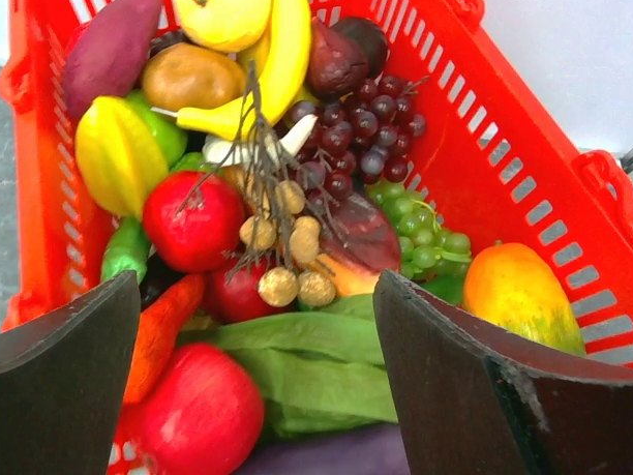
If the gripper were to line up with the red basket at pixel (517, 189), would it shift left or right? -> The answer is right.
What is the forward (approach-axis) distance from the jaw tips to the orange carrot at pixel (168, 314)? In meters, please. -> 0.05 meters along the approach axis.
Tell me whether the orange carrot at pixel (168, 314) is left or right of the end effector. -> For the orange carrot at pixel (168, 314), it's left.
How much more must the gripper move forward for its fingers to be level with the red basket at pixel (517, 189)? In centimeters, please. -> The red basket at pixel (517, 189): 13 centimeters.
